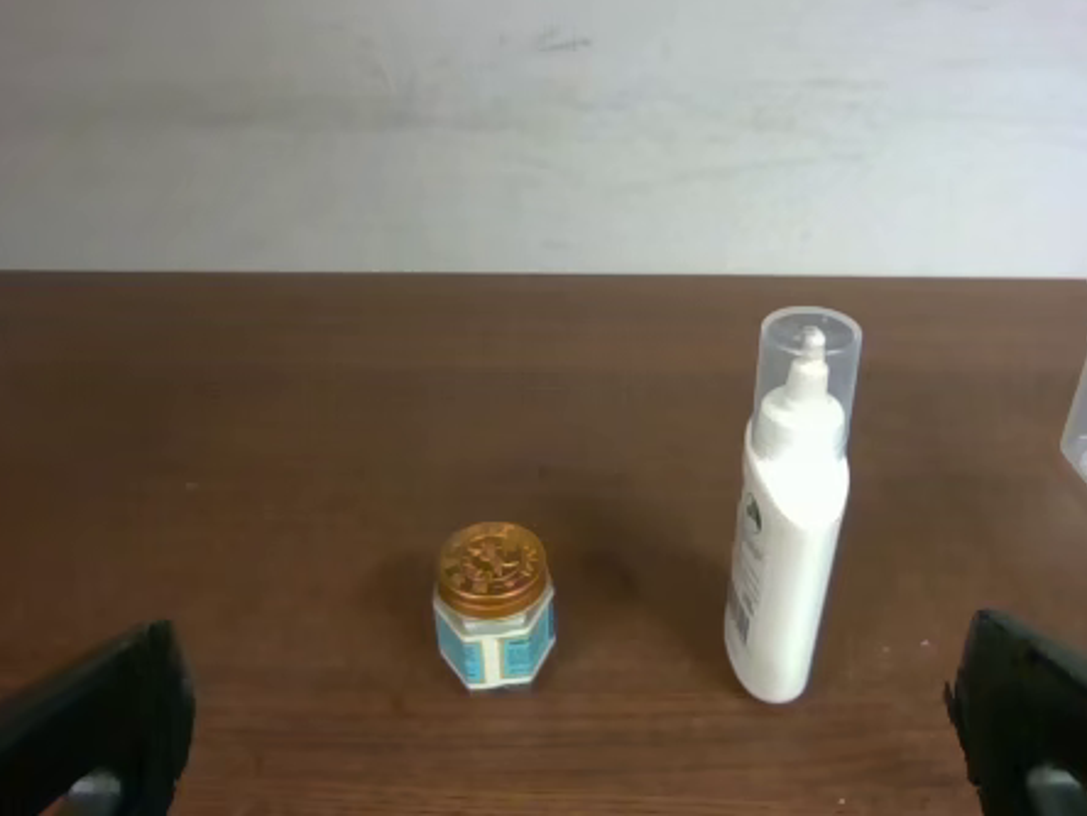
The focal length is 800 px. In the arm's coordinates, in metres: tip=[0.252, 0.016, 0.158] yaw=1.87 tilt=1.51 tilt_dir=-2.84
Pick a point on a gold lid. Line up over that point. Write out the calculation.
Gold lid: at (493, 579)
Going straight down, the gripper lands: below the picture
Offset right in the picture: about -0.030 m
Offset up in the picture: about 0.136 m
Picture right, in the arm's axes = (cos(yaw), sin(yaw)) = (cos(1.87), sin(1.87)) = (-0.295, 0.956)
Picture up, in the arm's axes = (-sin(yaw), cos(yaw)) = (-0.956, -0.295)
Move = offset right * picture right + offset up * picture up = -0.030 * (-0.295, 0.956) + 0.136 * (-0.956, -0.295) = (-0.121, -0.069) m
New position = tip + move = (0.252, 0.016) + (-0.121, -0.069) = (0.131, -0.053) m
Length of the move = sqrt((-0.121)^2 + (-0.069)^2) = 0.139 m
Lined up already (within 0.02 m)? 0.139 >= 0.02, so no
